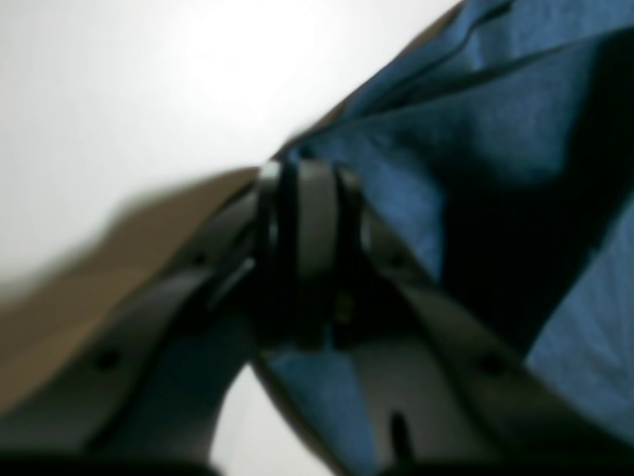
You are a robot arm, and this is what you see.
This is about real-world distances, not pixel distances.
| Distance (the point at column 449, row 69, the point at column 134, row 133) | 0.11 m |
| the point at column 449, row 69 depth (from camera) | 0.15 m |
| the point at column 187, row 214 depth | 0.11 m |
| the point at column 134, row 133 depth value | 0.10 m |
